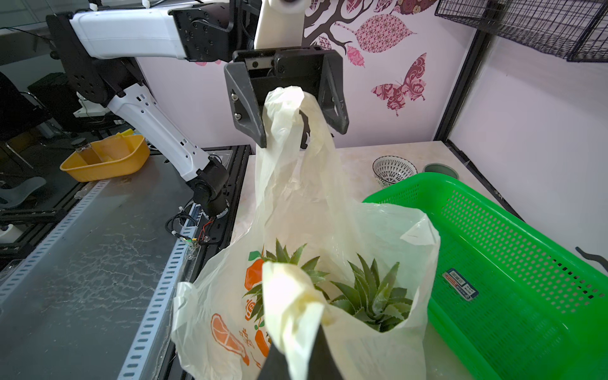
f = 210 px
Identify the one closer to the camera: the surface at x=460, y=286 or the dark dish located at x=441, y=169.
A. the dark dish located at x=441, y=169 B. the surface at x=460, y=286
B
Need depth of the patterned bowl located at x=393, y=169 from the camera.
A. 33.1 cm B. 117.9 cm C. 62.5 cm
C
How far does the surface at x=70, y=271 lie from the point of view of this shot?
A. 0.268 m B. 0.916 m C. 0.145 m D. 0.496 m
D
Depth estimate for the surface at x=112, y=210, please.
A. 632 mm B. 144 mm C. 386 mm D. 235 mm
A
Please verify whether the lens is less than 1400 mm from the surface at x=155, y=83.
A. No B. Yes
B
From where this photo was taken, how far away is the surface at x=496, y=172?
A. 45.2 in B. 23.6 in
B
